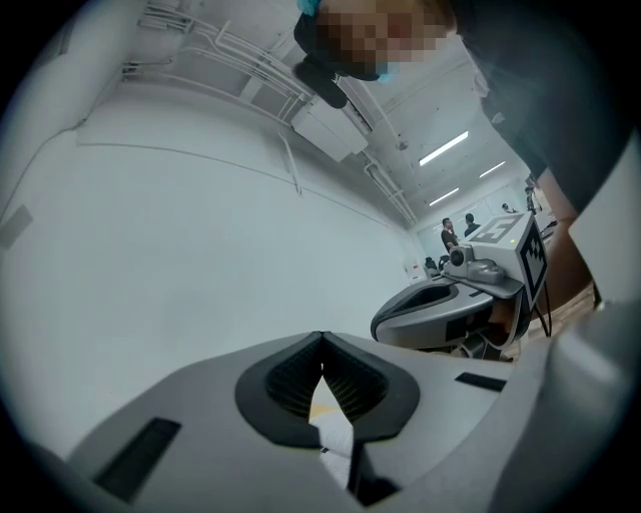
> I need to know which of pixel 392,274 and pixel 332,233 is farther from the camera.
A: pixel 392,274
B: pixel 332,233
A
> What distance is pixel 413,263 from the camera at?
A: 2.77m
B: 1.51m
A
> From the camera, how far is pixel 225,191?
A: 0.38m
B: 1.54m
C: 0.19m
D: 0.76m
D
